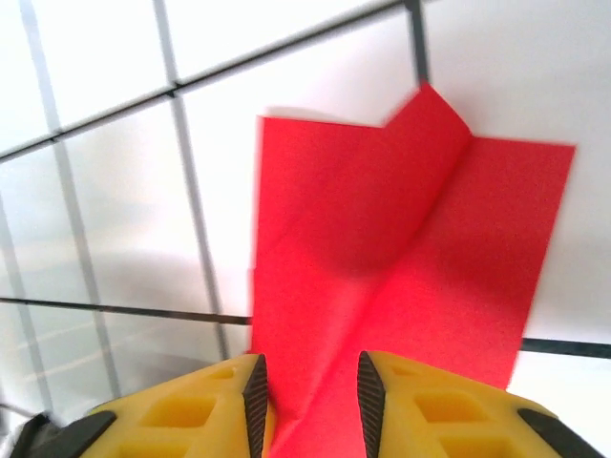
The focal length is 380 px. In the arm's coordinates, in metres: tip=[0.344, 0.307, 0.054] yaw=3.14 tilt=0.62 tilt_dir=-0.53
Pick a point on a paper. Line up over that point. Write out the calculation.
Paper: pixel (383, 276)
Where the gripper would land: (377, 316)
Error right in the picture ≈ 0.002 m
Error up in the picture ≈ 0.015 m
Picture right, in the arm's axes = (cos(yaw), sin(yaw)) = (cos(3.14), sin(3.14)) = (-1.000, 0.002)
Picture up, in the arm's axes = (-sin(yaw), cos(yaw)) = (-0.002, -1.000)
Move = error right × picture right + error up × picture up = 0.002 × (-1.000, 0.002) + 0.015 × (-0.002, -1.000) = (-0.002, -0.015) m
Goal = tip + move = (0.344, 0.307) + (-0.002, -0.015) = (0.342, 0.292) m
Distance to move = √((-0.002)² + (-0.015)²) = 0.015 m
Lined up to begin with (within 0.02 m)? 0.015 < 0.02, so yes
